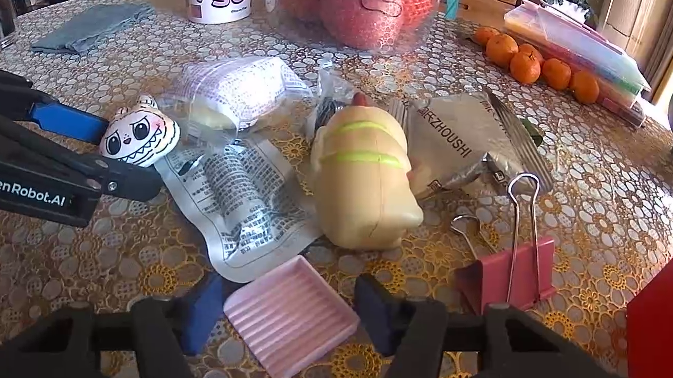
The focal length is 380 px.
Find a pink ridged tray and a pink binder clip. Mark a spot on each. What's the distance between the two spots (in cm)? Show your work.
Pink ridged tray: pixel (289, 316), depth ~ 14.8 cm
Pink binder clip: pixel (517, 277), depth ~ 15.3 cm
Gap in the image plane ~ 10.7 cm
Depth gap = 15.3 - 14.8 = 0.5 cm
Distance = sqrt(gap in the image plane**2 + depth gap**2) = sqrt(10.7**2 + 0.5**2) = 10.7 cm
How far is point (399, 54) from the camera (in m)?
0.355
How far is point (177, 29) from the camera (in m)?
0.396
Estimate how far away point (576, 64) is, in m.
0.315
